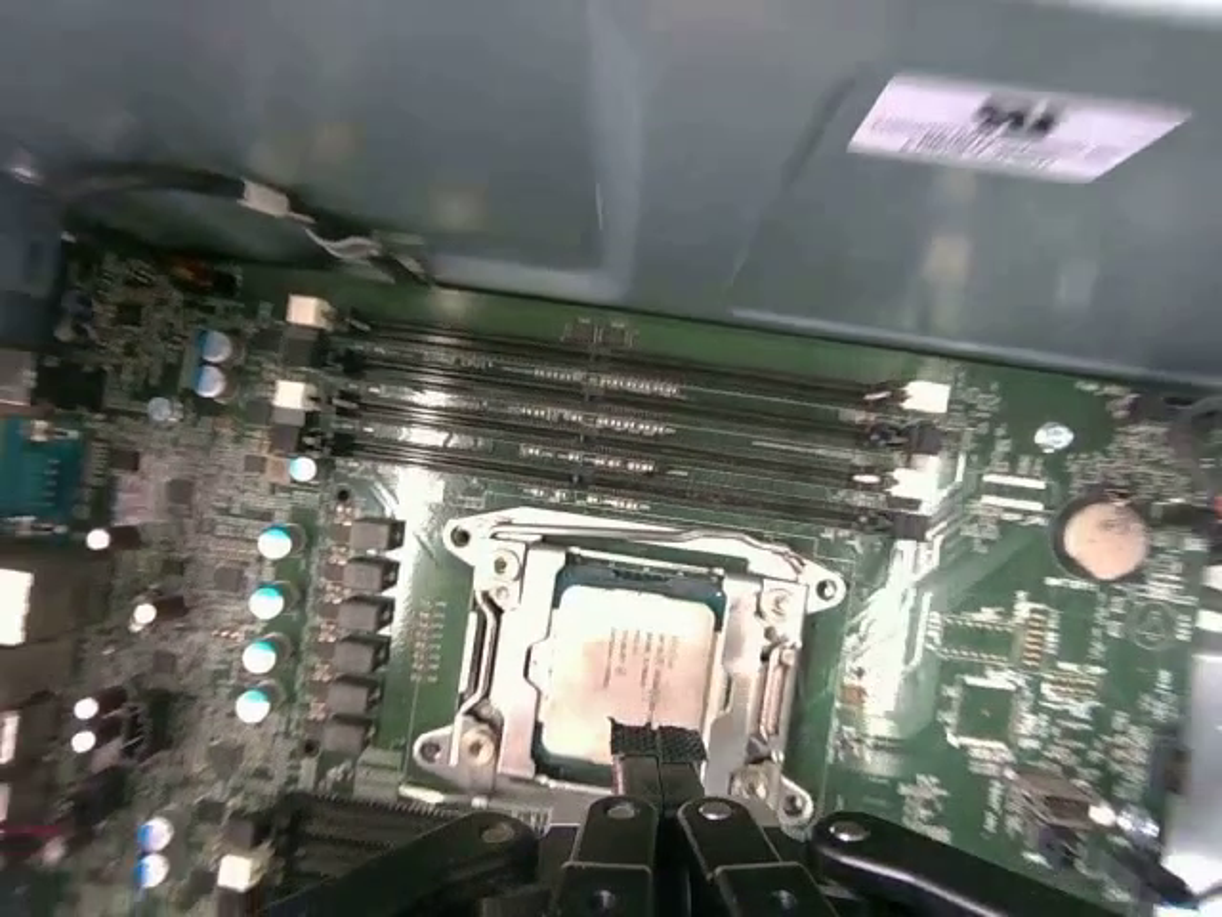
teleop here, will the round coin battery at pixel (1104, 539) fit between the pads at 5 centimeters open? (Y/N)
Y

